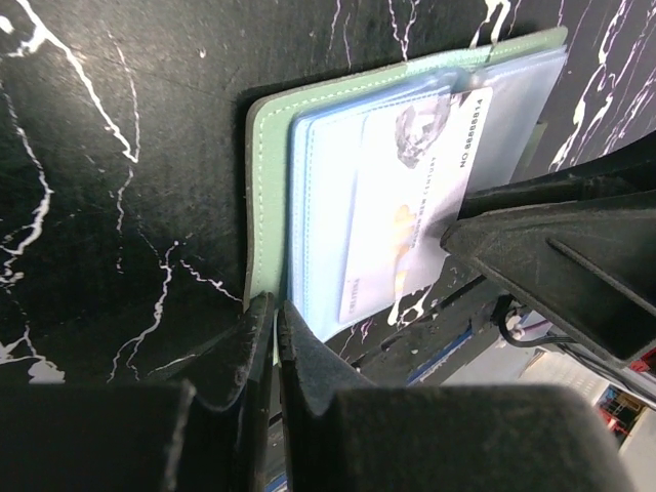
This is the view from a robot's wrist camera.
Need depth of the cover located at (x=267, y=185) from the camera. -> ~116mm
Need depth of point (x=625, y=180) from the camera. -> ~180mm
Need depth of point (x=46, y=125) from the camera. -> ~75mm
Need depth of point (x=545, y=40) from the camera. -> ~194mm
